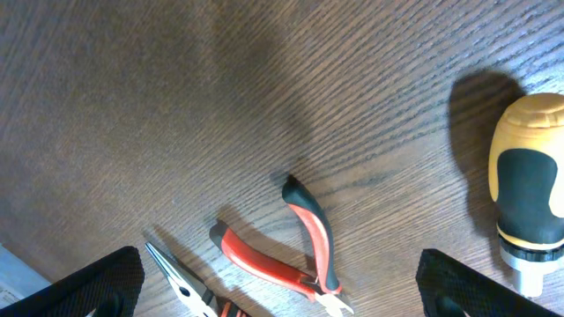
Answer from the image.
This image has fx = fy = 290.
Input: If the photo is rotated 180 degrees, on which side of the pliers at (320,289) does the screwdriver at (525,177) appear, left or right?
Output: left
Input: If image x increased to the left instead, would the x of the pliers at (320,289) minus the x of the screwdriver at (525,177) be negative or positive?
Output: positive
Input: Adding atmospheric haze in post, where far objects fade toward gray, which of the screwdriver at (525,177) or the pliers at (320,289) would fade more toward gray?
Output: the pliers
